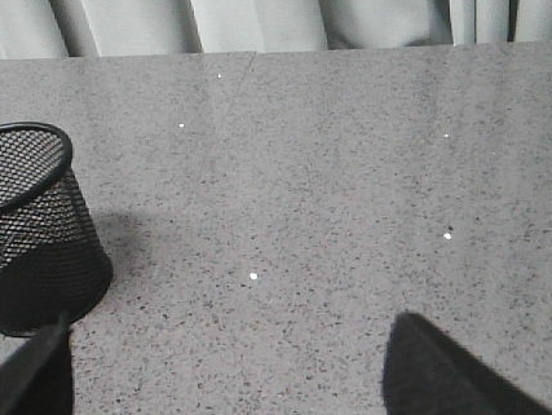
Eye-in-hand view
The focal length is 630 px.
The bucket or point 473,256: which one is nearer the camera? Looks like the bucket.
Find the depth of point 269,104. It's about 551 mm away.
